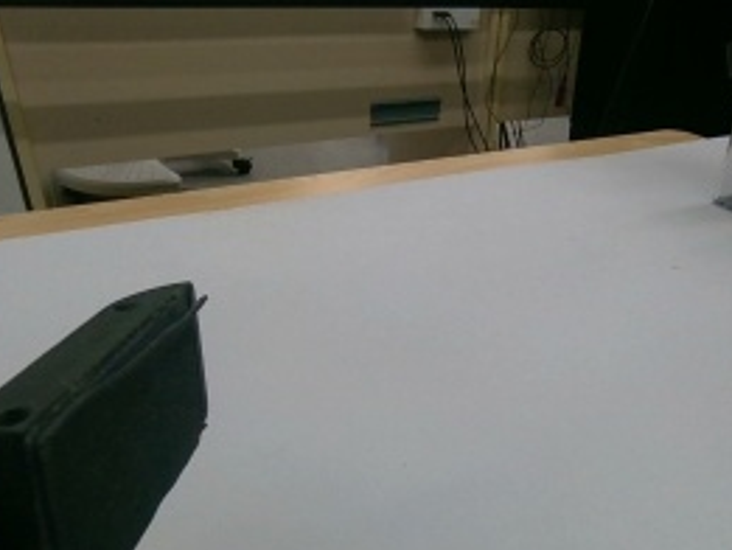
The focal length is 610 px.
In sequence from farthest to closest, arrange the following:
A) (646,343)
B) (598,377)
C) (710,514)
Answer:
(646,343)
(598,377)
(710,514)

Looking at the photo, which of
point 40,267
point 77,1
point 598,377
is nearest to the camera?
point 598,377

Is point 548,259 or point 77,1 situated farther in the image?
point 77,1

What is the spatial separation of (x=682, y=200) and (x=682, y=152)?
143 mm

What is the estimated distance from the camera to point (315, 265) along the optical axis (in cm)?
36.2

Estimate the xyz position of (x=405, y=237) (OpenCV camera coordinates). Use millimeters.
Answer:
(26, -25, 398)

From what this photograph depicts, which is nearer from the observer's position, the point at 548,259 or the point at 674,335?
the point at 674,335

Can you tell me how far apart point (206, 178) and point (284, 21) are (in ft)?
2.932

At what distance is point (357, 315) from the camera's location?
1.029 ft

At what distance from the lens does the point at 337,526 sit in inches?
7.91

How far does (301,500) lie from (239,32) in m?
1.353

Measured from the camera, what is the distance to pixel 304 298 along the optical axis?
1.076 ft

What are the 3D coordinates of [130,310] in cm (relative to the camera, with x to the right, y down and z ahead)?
(-3.2, 0.5, 8.6)

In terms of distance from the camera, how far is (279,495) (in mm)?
213

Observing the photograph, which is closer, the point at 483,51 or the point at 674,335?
the point at 674,335

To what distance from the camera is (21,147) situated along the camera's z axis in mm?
1306

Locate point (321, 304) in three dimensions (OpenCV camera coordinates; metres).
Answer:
(-0.023, 0.015, 0.322)

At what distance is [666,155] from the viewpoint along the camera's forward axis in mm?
570

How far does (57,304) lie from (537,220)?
30.1 centimetres

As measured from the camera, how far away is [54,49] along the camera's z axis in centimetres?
126.3

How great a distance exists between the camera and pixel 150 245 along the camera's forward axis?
1.247ft

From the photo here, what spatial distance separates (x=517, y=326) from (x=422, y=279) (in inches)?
2.61

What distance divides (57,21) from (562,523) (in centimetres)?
136.8
